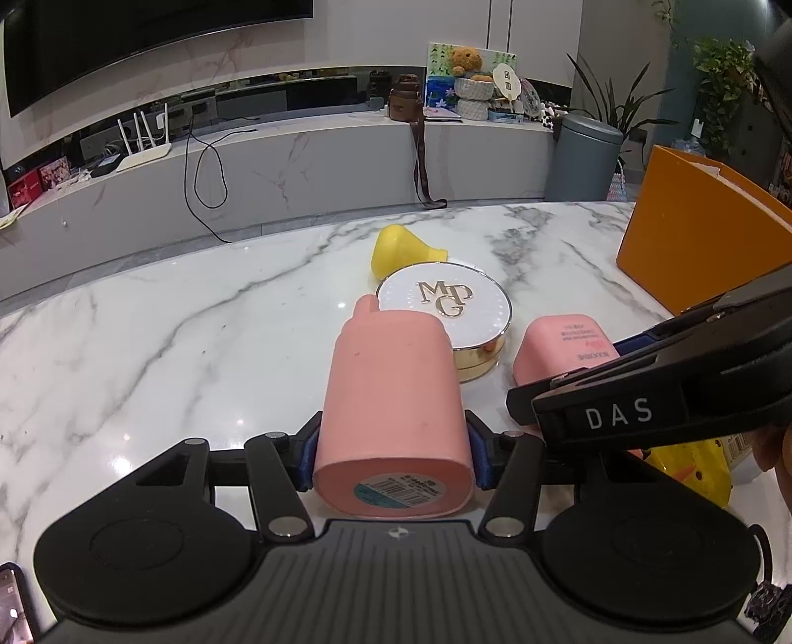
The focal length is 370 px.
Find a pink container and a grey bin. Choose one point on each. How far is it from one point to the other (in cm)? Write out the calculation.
Pink container: pixel (394, 448), depth: about 10.1 cm
Grey bin: pixel (587, 150), depth: about 106.9 cm
Offset in the image plane: about 94.4 cm
Depth offset = 106.9 - 10.1 = 96.8 cm
Straight-line distance = sqrt(offset in the image plane^2 + depth offset^2) = sqrt(94.4^2 + 96.8^2) = 135.2 cm
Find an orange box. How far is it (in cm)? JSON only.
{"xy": [705, 231], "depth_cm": 19.2}
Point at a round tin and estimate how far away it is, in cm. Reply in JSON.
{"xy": [471, 305], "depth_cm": 19.3}
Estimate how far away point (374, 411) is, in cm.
11.0
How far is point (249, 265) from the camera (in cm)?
26.3
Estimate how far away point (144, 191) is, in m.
0.917
